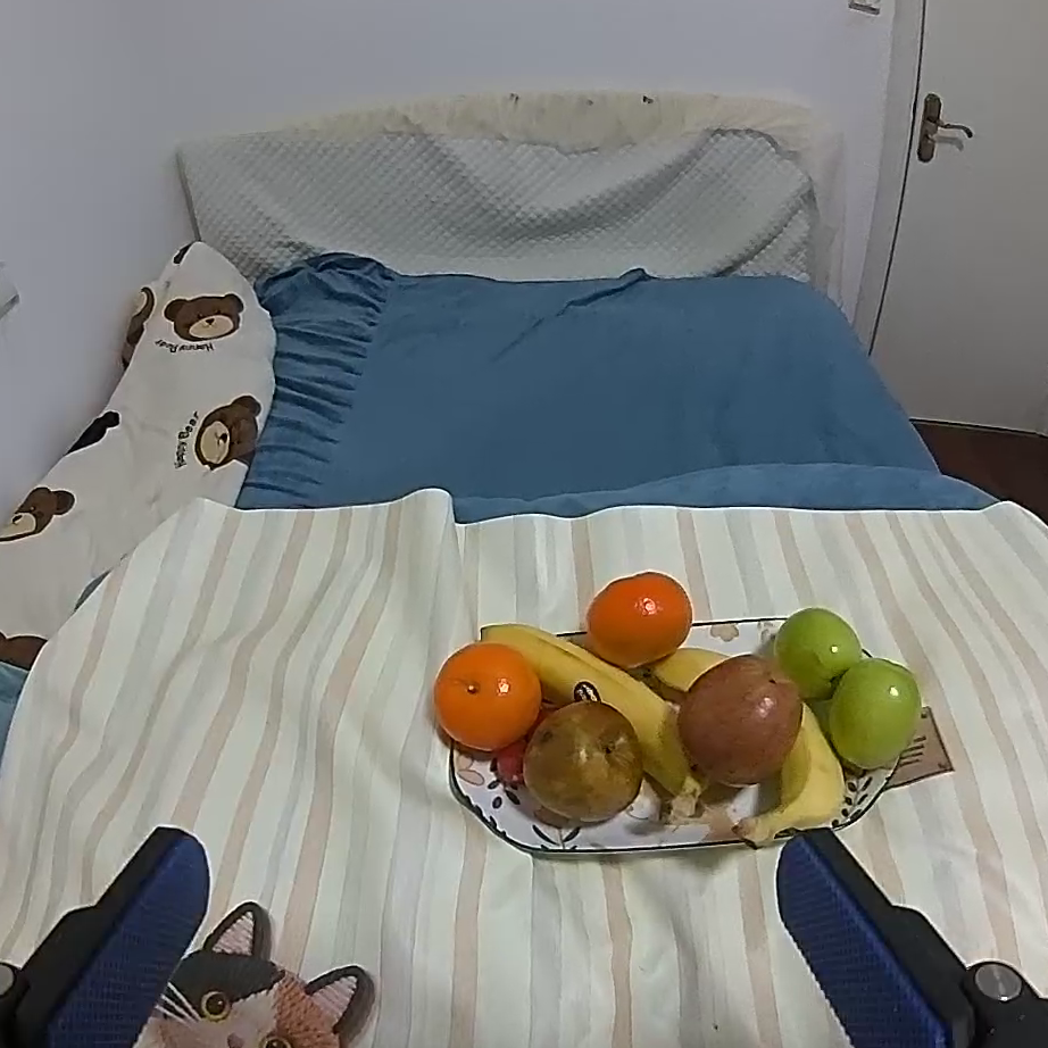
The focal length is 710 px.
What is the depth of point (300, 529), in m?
0.581
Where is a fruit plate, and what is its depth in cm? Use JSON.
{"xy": [639, 830], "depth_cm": 38.7}
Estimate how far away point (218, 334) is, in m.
1.229
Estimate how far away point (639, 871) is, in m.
0.384
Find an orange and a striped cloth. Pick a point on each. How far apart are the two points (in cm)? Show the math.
Orange: pixel (487, 691), depth ≈ 42.1 cm
Striped cloth: pixel (588, 1034), depth ≈ 32.4 cm
Gap across the image ≈ 18.3 cm
Depth gap = 42.1 − 32.4 = 9.7 cm
Total distance = √(gap across the image² + depth gap²) = √(18.3² + 9.7²) = 20.7 cm
